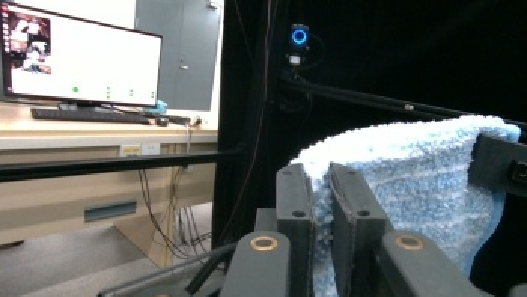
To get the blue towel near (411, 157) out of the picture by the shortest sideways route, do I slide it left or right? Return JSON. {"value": "right"}
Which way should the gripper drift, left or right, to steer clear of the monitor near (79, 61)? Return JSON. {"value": "right"}
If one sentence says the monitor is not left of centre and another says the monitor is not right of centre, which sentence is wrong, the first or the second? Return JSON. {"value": "the first"}
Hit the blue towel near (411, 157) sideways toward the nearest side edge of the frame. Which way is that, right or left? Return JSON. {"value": "right"}
